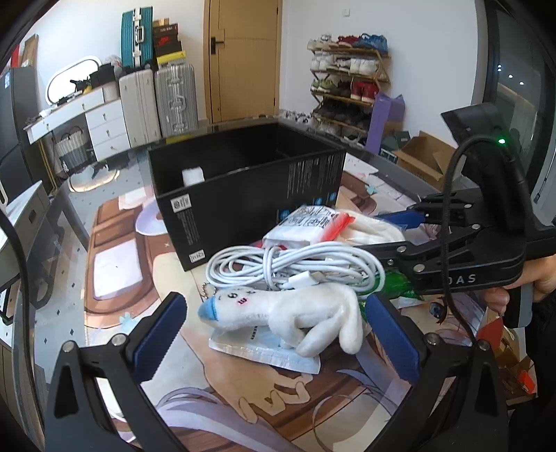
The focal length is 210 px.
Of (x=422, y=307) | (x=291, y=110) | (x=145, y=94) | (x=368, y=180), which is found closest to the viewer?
(x=422, y=307)

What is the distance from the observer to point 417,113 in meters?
1.120

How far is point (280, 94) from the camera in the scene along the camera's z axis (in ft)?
7.561

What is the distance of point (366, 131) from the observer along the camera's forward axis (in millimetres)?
1352

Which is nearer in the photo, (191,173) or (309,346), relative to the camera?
(309,346)

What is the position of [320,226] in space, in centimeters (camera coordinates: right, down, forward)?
(3.2, -0.3, 15.5)

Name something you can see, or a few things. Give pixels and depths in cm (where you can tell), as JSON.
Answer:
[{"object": "white plush toy", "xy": [288, 313], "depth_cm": 10.3}, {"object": "coiled white cable", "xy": [295, 264]}, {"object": "flat packet", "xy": [268, 351], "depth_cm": 11.6}, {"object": "shoe rack", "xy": [348, 80], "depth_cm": 135.8}, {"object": "red-edged packet", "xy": [309, 226], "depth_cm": 16.0}]

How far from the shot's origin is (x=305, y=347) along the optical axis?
9.9 cm

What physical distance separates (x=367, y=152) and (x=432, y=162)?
3.474 ft

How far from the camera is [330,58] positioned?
125.6cm

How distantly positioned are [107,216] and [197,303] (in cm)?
19.8

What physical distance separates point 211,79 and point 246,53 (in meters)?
0.502

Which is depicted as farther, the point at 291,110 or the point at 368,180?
the point at 291,110

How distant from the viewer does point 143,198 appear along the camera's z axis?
24.9 cm

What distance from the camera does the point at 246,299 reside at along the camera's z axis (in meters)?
0.115

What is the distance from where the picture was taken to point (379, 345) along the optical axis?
12.3 centimetres

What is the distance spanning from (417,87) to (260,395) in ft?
5.761

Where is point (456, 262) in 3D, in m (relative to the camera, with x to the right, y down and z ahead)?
(0.108, 0.019, 0.094)
